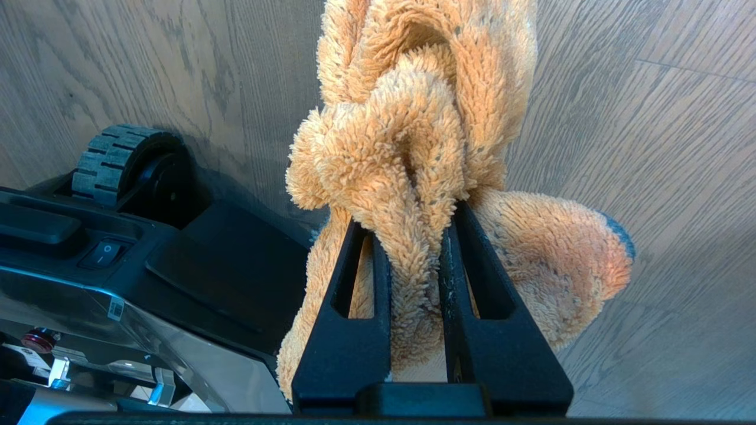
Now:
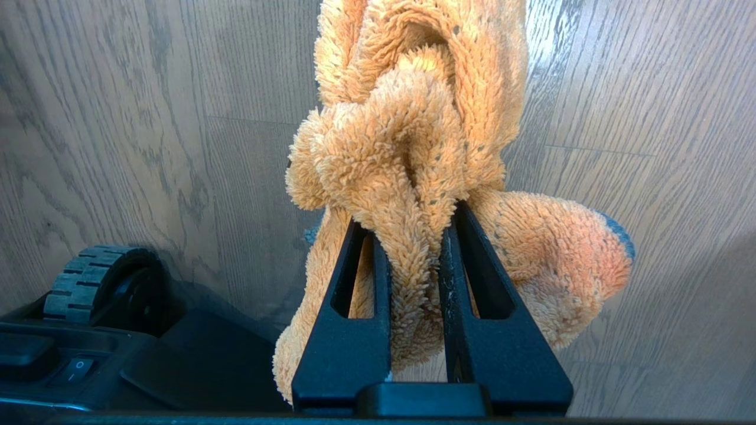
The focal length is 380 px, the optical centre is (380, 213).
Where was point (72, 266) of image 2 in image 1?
[96, 145]
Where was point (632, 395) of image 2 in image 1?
[648, 334]
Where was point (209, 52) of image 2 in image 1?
out of view
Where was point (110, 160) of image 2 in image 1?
[126, 28]
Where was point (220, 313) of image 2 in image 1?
[246, 204]
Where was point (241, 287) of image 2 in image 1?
[268, 182]
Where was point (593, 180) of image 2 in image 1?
[683, 109]
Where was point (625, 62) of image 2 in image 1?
out of view
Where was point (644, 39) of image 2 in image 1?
out of view
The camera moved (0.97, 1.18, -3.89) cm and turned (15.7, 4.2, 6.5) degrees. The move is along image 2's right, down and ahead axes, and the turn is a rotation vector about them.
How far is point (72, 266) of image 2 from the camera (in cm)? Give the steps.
In image 1: (96, 145)
Lens distortion: small
With the camera's turn undone = (96, 145) rotated by (-15.7, -4.2, -6.5) degrees = (50, 285)
Shift in x = 50 - 72 = -22 px
Pixels from centre = 50 - 380 = -330 px
Depth = (focal length * move right - pixels from centre * move ahead) / shift = (380 * 0.97 - (-330) * (-3.89)) / (-22) = (368.6 - 1283.7) / (-22) = -915.1 / (-22) = 41.6 cm
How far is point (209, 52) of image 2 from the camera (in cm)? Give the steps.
In image 1: out of view, so can't triangulate
Depth by eye: about 39.7 cm
